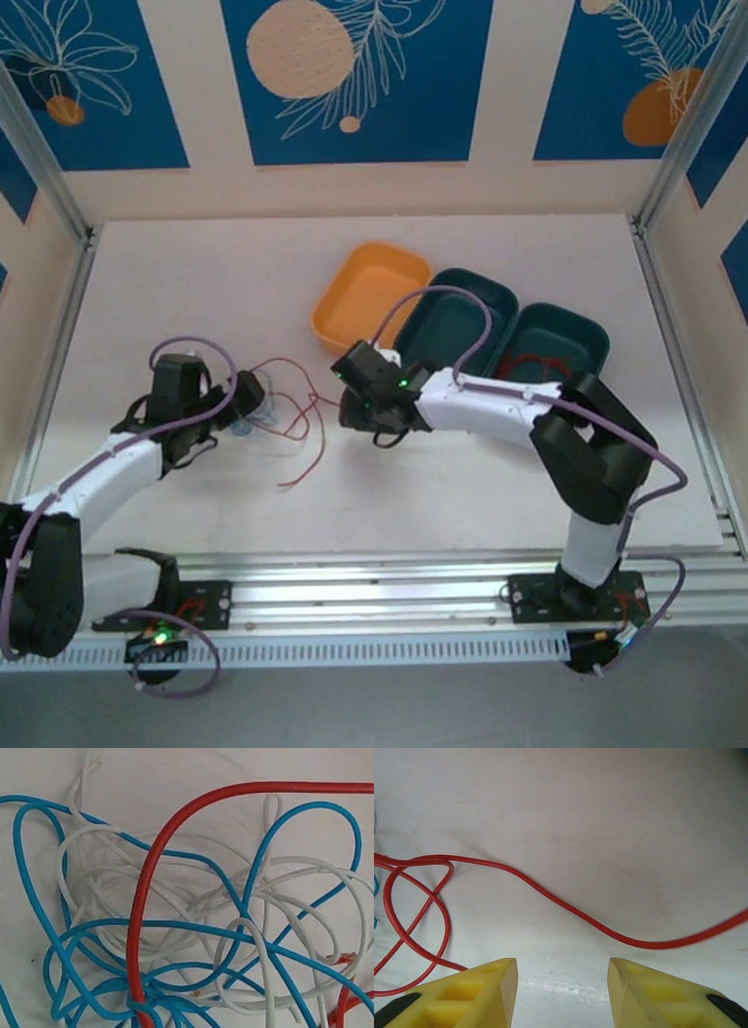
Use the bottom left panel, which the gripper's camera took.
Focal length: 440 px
Is the surface at 32,803 less than 8 cm away from where the picture was taken?
Answer:
nope
How far away from the viewer does the surface at 237,764 sit?
Answer:
around 17.2 cm
Which is more close to camera, the surface at 4,906 or the surface at 255,769?
Answer:
the surface at 4,906
Which is farther away in this picture, the surface at 27,759 or the surface at 298,778?
Answer:
the surface at 298,778
